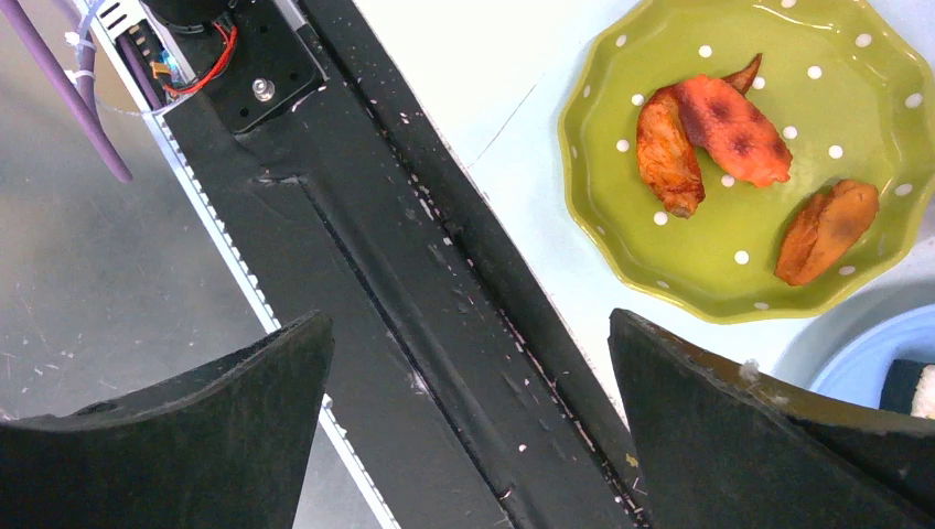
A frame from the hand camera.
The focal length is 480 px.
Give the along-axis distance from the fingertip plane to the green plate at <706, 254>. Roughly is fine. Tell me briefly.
4 in ahead.
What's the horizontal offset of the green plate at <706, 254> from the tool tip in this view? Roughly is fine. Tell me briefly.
5 in to the right, approximately.
